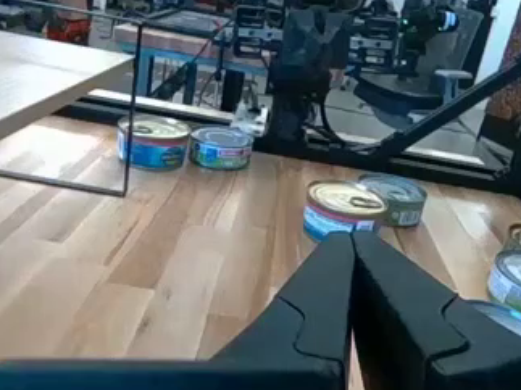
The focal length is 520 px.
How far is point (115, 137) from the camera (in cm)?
70.7
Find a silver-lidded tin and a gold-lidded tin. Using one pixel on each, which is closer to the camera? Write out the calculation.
Silver-lidded tin: pixel (223, 145), depth ≈ 66.2 cm
Gold-lidded tin: pixel (347, 208), depth ≈ 54.1 cm
Comparison: 54.1 < 66.2
Closer to the camera: gold-lidded tin
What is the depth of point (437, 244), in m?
0.574
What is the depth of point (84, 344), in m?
0.335
